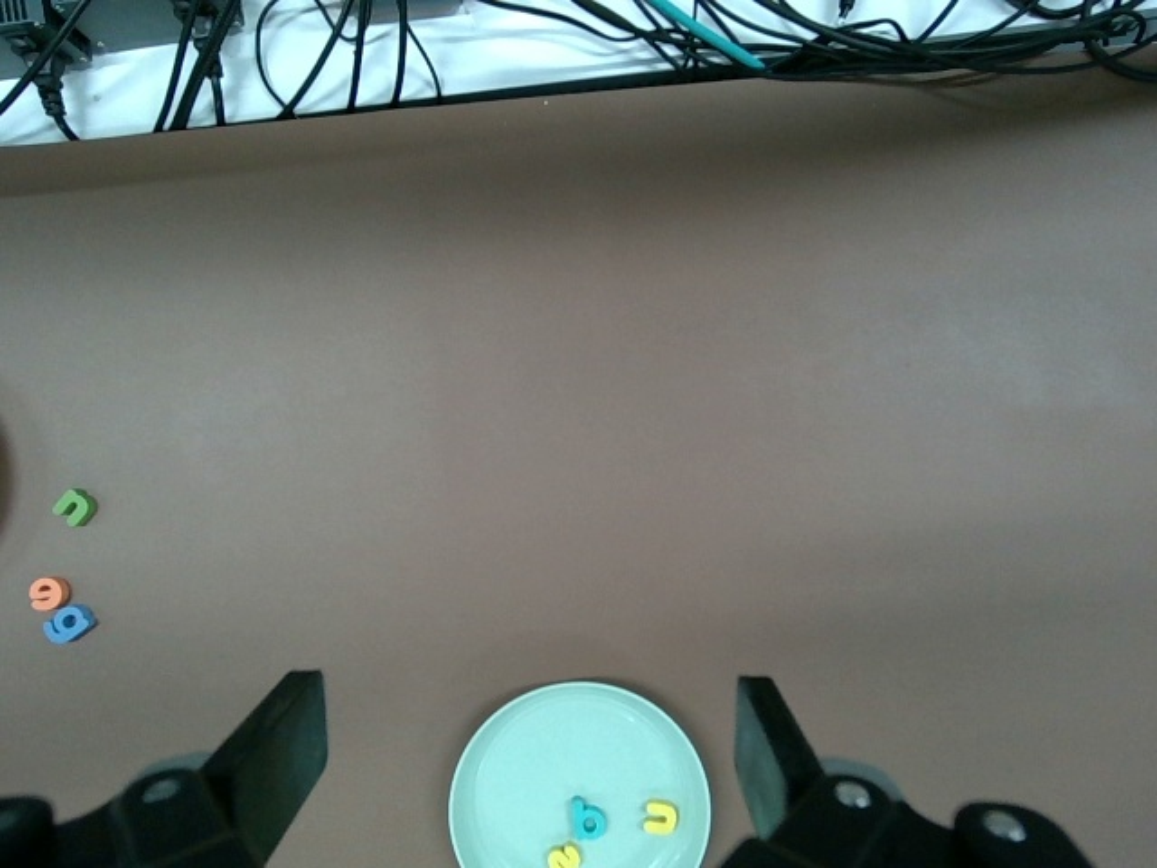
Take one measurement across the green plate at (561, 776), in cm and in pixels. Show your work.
True span ~ 19.2 cm
Edge pixels: (456, 774), (704, 774)
Span in pixels = 704 - 456 = 248 px
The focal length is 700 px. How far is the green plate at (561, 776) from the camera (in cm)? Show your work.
Depth = focal length * true span / span in pixels = 700 * 19.2 / 248 = 54.2 cm
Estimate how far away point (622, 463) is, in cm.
55.4
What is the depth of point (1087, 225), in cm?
55.7
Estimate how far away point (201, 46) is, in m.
0.558
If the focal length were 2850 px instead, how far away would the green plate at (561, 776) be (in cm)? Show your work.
Depth = focal length * true span / span in pixels = 2850 * 19.2 / 248 = 220.6 cm
